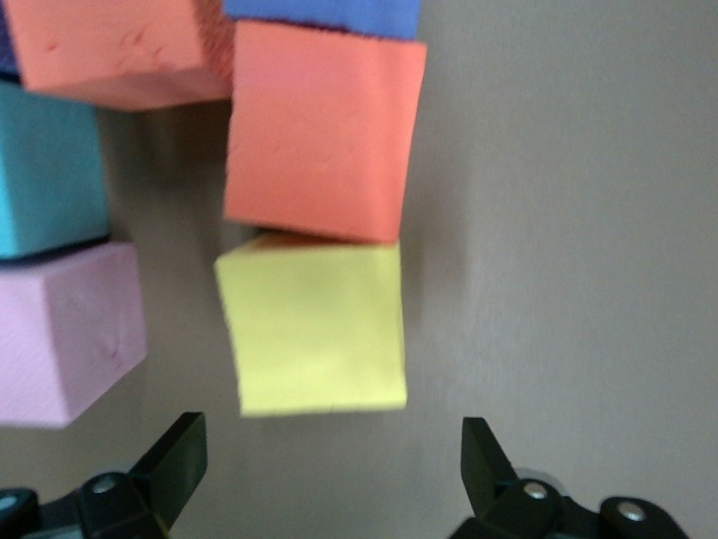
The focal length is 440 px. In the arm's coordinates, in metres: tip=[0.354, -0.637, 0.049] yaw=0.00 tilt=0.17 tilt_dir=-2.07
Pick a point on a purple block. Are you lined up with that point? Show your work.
Purple block: pixel (71, 309)
Where the gripper would land: (351, 371)
Offset right in the image ≈ -0.104 m
Offset up in the image ≈ 0.048 m
Image right, in the arm's axes = (cos(yaw), sin(yaw)) = (cos(0.00), sin(0.00)) = (1.000, 0.000)
Image up, in the arm's axes = (-sin(yaw), cos(yaw)) = (0.000, 1.000)
Move = offset right × image right + offset up × image up = -0.104 × (1.000, 0.000) + 0.048 × (0.000, 1.000) = (-0.104, 0.048) m
New position = tip + move = (0.354, -0.637) + (-0.104, 0.048) = (0.250, -0.589) m
Length of the move = √((-0.104)² + 0.048²) = 0.115 m
Lined up (within 0.02 m)? 0.115 ≥ 0.02, so no
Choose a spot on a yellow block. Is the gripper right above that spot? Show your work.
Yellow block: pixel (312, 305)
Where the gripper would land: (351, 371)
Offset right in the image ≈ -0.005 m
Offset up in the image ≈ 0.054 m
Image right, in the arm's axes = (cos(yaw), sin(yaw)) = (cos(0.00), sin(0.00)) = (1.000, 0.000)
Image up, in the arm's axes = (-sin(yaw), cos(yaw)) = (0.000, 1.000)
Move = offset right × image right + offset up × image up = -0.005 × (1.000, 0.000) + 0.054 × (0.000, 1.000) = (-0.005, 0.054) m
New position = tip + move = (0.354, -0.637) + (-0.005, 0.054) = (0.349, -0.583) m
Length of the move = √((-0.005)² + 0.054²) = 0.054 m
Lined up (within 0.02 m)? 0.054 ≥ 0.02, so no
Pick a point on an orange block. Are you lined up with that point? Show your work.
Orange block: pixel (328, 100)
Where the gripper would land: (351, 371)
Offset right in the image ≈ 0.002 m
Offset up in the image ≈ 0.120 m
Image right, in the arm's axes = (cos(yaw), sin(yaw)) = (cos(0.00), sin(0.00)) = (1.000, 0.000)
Image up, in the arm's axes = (-sin(yaw), cos(yaw)) = (0.000, 1.000)
Move = offset right × image right + offset up × image up = 0.002 × (1.000, 0.000) + 0.120 × (0.000, 1.000) = (0.002, 0.120) m
New position = tip + move = (0.354, -0.637) + (0.002, 0.120) = (0.356, -0.517) m
Length of the move = √(0.002² + 0.120²) = 0.120 m
Lined up (within 0.02 m)? 0.120 ≥ 0.02, so no
